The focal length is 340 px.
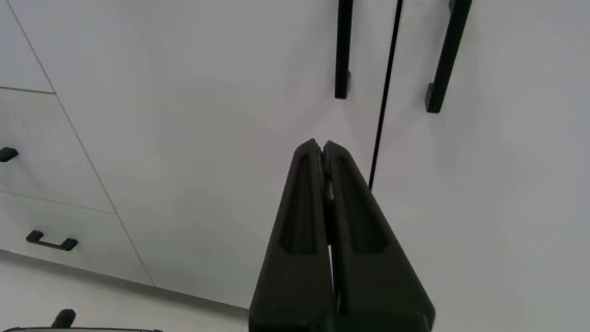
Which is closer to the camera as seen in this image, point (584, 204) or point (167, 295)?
point (584, 204)

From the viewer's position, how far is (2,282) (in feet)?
2.613

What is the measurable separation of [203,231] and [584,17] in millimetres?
467

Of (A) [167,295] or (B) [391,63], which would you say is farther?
(A) [167,295]

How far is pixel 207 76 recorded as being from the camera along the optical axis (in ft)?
1.086

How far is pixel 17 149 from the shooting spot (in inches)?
19.98

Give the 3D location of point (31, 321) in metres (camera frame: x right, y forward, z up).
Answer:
(-0.555, 0.729, -0.327)

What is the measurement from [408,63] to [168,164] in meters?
0.304

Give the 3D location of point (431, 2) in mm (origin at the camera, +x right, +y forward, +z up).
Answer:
(98, 241, 117)

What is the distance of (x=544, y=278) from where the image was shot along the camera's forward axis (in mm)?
375

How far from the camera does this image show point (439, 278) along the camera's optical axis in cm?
42.0

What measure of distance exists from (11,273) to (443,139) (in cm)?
98.4

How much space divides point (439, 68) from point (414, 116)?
57 mm

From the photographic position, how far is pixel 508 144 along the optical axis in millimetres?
293

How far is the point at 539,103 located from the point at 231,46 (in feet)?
0.849

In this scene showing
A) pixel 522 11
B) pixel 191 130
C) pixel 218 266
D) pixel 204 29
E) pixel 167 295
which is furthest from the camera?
pixel 167 295

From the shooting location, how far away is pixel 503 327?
17.53 inches

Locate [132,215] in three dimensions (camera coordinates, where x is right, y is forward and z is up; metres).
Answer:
(-0.248, 0.526, -0.076)

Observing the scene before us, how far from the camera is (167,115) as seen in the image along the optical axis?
14.90 inches

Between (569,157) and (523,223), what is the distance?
8.4cm

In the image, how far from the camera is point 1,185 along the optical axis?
0.587 metres

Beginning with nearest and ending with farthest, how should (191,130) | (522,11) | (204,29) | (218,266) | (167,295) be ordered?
(522,11)
(204,29)
(191,130)
(218,266)
(167,295)
